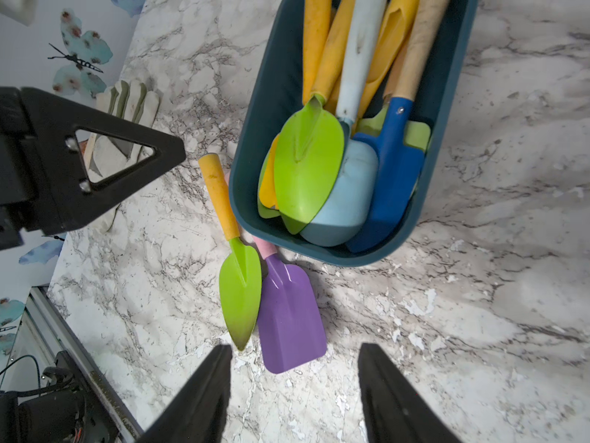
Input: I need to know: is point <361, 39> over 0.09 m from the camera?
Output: Yep
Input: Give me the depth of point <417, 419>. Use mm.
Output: That's 62 mm.
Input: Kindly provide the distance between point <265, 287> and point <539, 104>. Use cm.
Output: It's about 27.4 cm.
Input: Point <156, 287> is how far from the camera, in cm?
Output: That's 35.3 cm.
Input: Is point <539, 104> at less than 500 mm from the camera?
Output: Yep
